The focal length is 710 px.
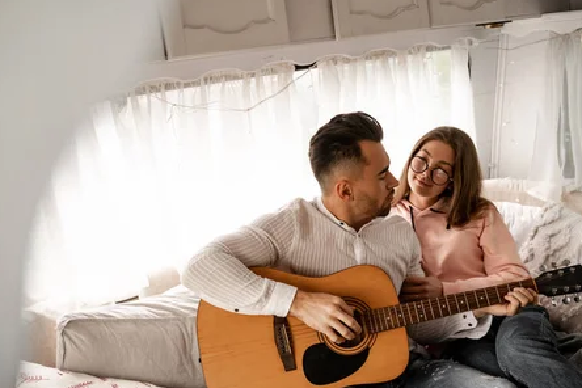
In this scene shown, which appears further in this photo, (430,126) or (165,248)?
(430,126)

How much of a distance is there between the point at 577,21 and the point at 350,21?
0.85 meters

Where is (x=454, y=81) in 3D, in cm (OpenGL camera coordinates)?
(60, 41, -258)

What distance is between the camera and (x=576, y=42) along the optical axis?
2.46 metres

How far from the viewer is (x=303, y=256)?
1.65 metres

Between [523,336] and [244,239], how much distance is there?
0.69 meters

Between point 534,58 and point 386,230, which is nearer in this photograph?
point 386,230

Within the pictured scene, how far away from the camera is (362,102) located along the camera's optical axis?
7.99 feet

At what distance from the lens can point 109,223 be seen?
206 cm

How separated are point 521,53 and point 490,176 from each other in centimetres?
49

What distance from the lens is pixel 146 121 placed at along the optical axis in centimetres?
209

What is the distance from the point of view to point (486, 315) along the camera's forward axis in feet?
5.58

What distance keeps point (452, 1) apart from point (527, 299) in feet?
3.47

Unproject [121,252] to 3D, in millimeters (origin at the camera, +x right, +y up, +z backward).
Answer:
(-495, -171, -2077)

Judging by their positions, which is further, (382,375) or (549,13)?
(549,13)

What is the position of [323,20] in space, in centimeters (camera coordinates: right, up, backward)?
(9, 50, -204)

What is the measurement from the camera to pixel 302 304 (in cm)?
151

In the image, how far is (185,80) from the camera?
2090 mm

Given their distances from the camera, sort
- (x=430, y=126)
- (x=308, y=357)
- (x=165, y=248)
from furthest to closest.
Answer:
(x=430, y=126) > (x=165, y=248) > (x=308, y=357)

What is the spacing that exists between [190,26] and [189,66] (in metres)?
0.71

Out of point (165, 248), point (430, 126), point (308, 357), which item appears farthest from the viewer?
point (430, 126)

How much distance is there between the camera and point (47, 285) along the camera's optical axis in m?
1.77

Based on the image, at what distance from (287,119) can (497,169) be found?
0.97 metres
